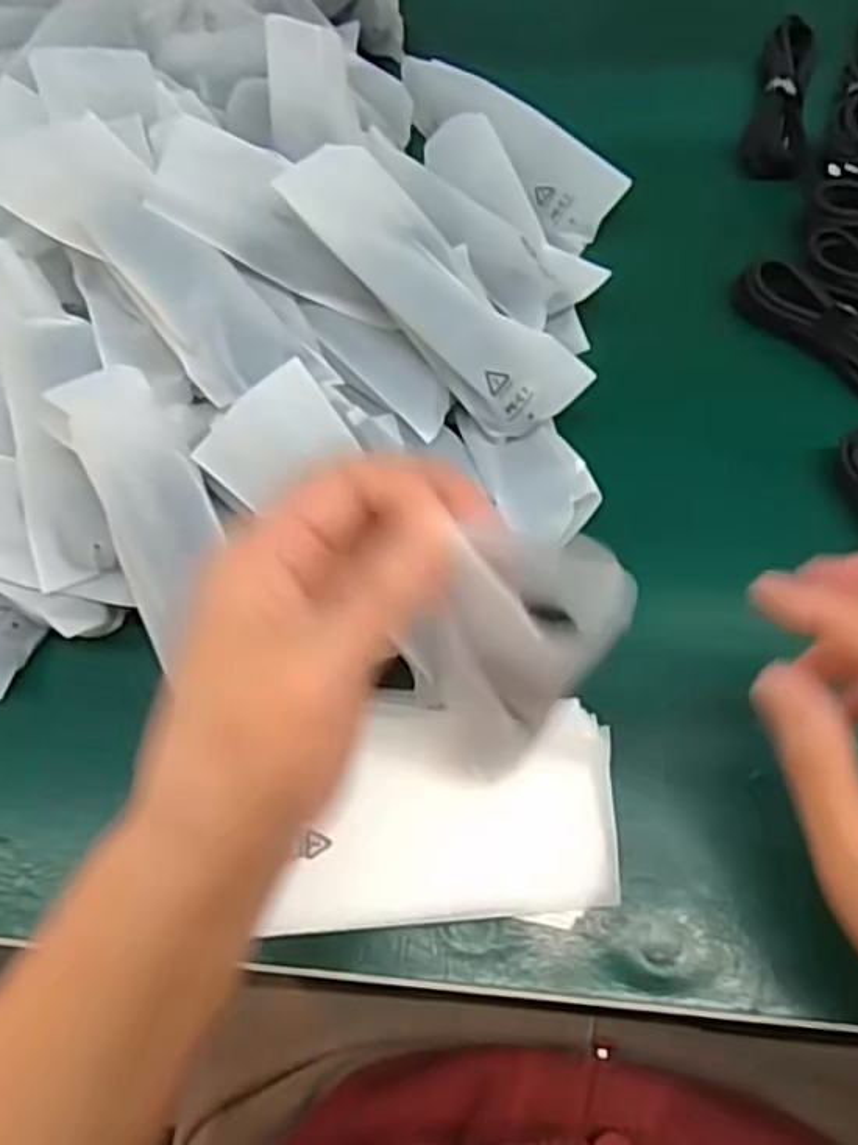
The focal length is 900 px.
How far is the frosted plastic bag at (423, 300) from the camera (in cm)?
40.5
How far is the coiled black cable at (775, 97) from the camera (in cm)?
51.8
